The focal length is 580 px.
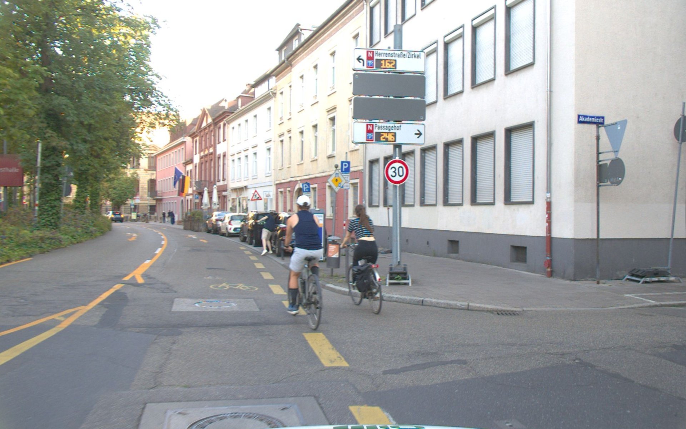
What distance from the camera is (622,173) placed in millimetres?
12465

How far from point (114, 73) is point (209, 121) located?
39613 millimetres

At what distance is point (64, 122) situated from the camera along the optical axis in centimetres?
2239

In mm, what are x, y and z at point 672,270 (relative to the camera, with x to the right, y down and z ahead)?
(7726, 1346, 13758)

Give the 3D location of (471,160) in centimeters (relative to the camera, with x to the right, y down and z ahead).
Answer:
(385, -152, 1812)

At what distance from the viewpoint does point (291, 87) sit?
40.4m

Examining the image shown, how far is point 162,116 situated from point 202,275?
1540 centimetres

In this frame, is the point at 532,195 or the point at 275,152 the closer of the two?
the point at 532,195

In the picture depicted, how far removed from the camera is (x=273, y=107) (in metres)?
44.5

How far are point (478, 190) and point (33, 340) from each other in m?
13.7

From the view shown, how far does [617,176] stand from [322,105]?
22.6 m

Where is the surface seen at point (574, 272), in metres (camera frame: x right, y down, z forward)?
(5.34, 1.38, 13.65)

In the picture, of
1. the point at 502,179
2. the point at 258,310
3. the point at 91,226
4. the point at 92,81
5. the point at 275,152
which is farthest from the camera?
the point at 275,152

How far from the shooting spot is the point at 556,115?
46.9 ft

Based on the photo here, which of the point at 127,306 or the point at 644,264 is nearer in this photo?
the point at 127,306

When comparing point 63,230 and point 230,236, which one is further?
point 230,236

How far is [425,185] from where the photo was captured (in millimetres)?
21372

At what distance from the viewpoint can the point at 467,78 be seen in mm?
18343

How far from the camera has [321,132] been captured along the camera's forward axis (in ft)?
110

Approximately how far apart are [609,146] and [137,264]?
12740 mm

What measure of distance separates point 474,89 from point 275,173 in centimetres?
2766

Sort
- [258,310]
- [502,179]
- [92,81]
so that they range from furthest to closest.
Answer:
[92,81], [502,179], [258,310]

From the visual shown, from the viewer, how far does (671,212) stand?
1416cm
